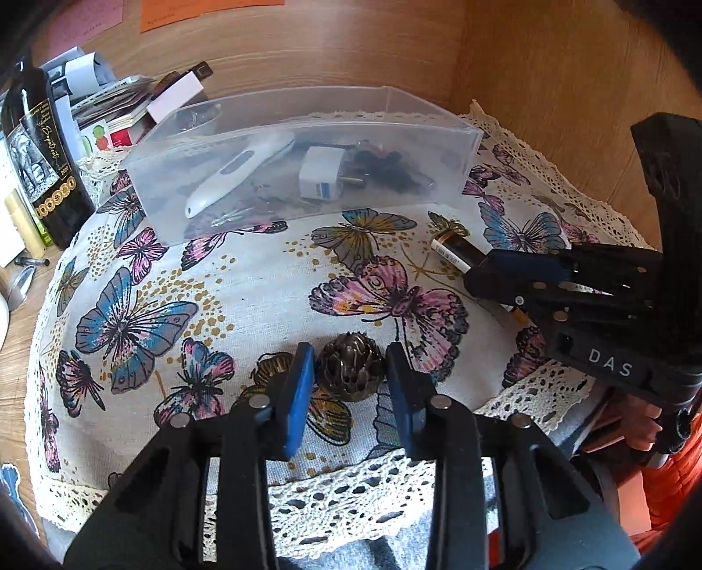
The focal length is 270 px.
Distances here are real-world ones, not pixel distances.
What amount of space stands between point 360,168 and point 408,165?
3.8 centimetres

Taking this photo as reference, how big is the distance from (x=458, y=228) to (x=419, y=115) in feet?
0.426

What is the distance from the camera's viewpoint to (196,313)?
0.134 meters

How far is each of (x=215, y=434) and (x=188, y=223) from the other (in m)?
0.146

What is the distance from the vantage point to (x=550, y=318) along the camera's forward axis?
87 millimetres

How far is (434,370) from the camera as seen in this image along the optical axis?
12.4 centimetres

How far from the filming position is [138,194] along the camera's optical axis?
12.4 cm

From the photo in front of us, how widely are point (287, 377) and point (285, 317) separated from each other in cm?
5.1

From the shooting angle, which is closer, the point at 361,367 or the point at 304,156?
the point at 361,367

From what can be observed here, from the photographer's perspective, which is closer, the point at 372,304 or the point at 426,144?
the point at 372,304

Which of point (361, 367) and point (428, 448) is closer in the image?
point (428, 448)

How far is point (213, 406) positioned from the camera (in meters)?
0.103

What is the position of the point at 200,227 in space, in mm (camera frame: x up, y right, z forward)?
(39, -107, 166)

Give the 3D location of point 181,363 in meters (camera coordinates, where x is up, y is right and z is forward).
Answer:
(-0.042, -0.088, 0.115)

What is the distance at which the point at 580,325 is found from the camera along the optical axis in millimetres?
74

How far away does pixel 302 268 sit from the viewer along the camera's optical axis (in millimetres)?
161

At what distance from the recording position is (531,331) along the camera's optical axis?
0.468 ft
